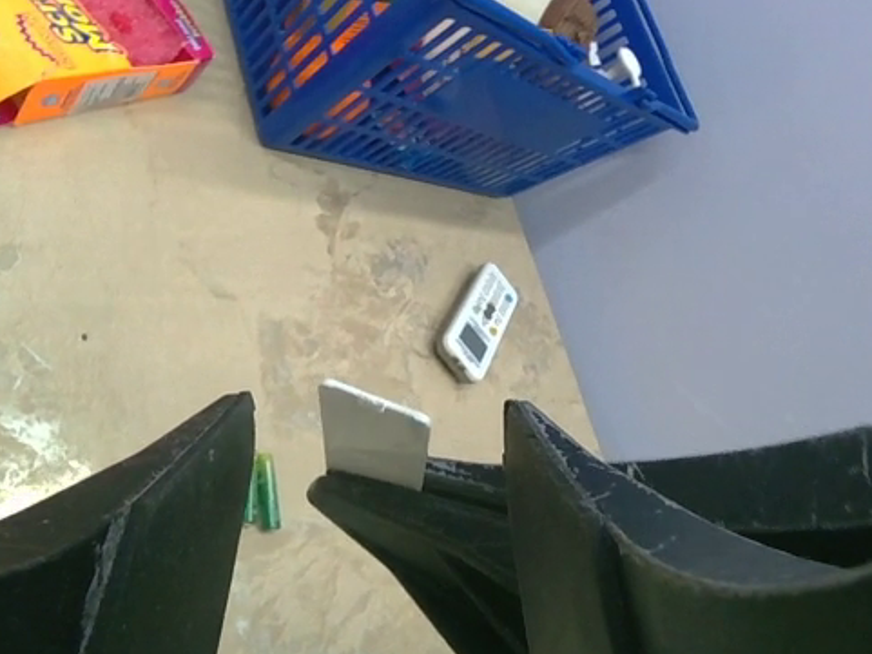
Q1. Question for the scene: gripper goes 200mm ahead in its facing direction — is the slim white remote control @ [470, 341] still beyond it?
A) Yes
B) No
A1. A

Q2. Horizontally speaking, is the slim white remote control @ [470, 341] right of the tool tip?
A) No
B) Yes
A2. B

